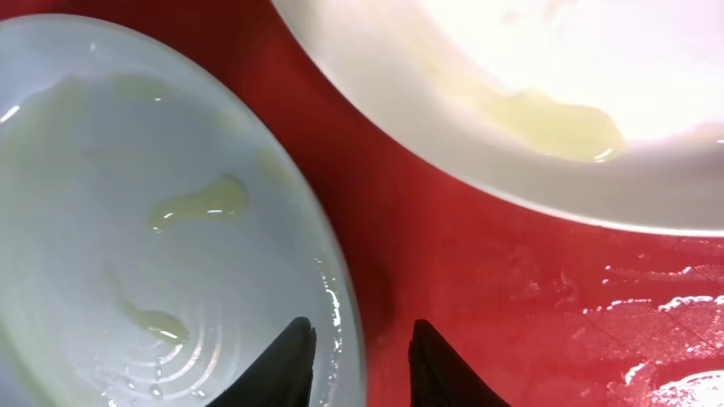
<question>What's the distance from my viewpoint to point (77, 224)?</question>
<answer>The camera is separated from point (77, 224) by 12.4 centimeters.</answer>
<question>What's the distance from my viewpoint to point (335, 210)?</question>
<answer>The camera is separated from point (335, 210) by 11.0 centimeters.</answer>
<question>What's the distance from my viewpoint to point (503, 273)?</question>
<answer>The camera is separated from point (503, 273) by 10.0 centimeters.</answer>
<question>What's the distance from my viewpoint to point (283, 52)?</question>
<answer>The camera is separated from point (283, 52) by 10.7 centimeters.</answer>
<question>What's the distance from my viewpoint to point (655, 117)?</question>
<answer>The camera is separated from point (655, 117) by 8.3 centimeters.</answer>
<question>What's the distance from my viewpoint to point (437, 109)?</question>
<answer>The camera is separated from point (437, 109) by 9.1 centimeters.</answer>
